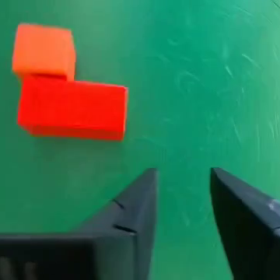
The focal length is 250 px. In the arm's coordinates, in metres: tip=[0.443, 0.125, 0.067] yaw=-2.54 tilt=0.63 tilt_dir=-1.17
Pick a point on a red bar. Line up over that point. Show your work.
Red bar: pixel (72, 110)
Spot straight below the gripper: (168, 190)
Offset right in the picture ≈ -0.059 m
Offset up in the picture ≈ 0.040 m
Picture right, in the arm's axes = (cos(yaw), sin(yaw)) = (cos(-2.54), sin(-2.54)) = (-0.824, -0.566)
Picture up, in the arm's axes = (-sin(yaw), cos(yaw)) = (0.566, -0.824)
Move = offset right × picture right + offset up × picture up = -0.059 × (-0.824, -0.566) + 0.040 × (0.566, -0.824) = (0.071, 0.000) m
New position = tip + move = (0.443, 0.125) + (0.071, 0.000) = (0.514, 0.125) m
Length of the move = √(0.071² + 0.000²) = 0.071 m
Lined up to begin with (within 0.02 m)? 0.071 ≥ 0.02, so no
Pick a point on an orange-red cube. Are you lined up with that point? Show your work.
Orange-red cube: pixel (44, 50)
Spot straight below the gripper: (168, 190)
Offset right in the picture ≈ -0.076 m
Offset up in the picture ≈ 0.073 m
Picture right, in the arm's axes = (cos(yaw), sin(yaw)) = (cos(-2.54), sin(-2.54)) = (-0.824, -0.566)
Picture up, in the arm's axes = (-sin(yaw), cos(yaw)) = (0.566, -0.824)
Move = offset right × picture right + offset up × picture up = -0.076 × (-0.824, -0.566) + 0.073 × (0.566, -0.824) = (0.104, -0.017) m
New position = tip + move = (0.443, 0.125) + (0.104, -0.017) = (0.547, 0.108) m
Length of the move = √(0.104² + (-0.017)²) = 0.105 m
Lined up (within 0.02 m)? 0.105 ≥ 0.02, so no
